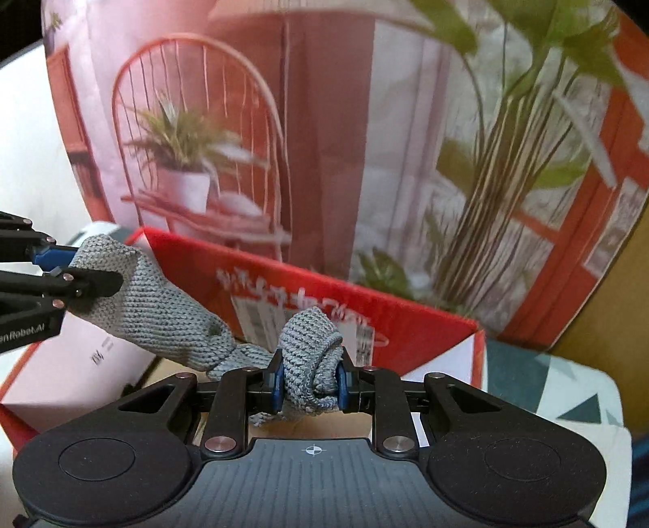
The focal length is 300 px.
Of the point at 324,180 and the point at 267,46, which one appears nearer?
the point at 267,46

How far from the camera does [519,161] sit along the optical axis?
0.272 m

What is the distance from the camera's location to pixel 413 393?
85mm

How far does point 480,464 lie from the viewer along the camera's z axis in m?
0.045

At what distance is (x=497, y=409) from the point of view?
6.4 centimetres

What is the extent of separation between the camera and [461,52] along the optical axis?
22.3 centimetres

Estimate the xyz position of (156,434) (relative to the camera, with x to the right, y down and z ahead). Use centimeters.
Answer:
(-3.4, 3.3, 5.4)

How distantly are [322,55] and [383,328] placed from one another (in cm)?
31.7

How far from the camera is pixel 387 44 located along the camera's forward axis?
251 millimetres

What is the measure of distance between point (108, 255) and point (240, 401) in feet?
0.478

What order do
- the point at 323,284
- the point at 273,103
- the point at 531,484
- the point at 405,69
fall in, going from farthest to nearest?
the point at 273,103, the point at 405,69, the point at 323,284, the point at 531,484

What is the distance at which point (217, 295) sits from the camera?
0.272 meters

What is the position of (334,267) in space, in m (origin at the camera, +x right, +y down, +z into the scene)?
(0.042, -0.029, 0.517)

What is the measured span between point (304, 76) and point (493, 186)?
272mm

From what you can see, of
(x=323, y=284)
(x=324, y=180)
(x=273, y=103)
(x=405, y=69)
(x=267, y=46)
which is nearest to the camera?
(x=323, y=284)

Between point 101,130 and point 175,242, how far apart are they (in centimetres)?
54.2

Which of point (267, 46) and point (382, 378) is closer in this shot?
point (382, 378)

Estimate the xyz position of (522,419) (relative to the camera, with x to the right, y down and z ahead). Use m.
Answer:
(0.052, 0.033, 0.055)

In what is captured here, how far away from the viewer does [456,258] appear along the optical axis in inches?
15.82

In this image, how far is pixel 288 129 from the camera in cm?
37.7

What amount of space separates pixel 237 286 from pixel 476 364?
194mm

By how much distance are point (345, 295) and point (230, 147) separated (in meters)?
0.346
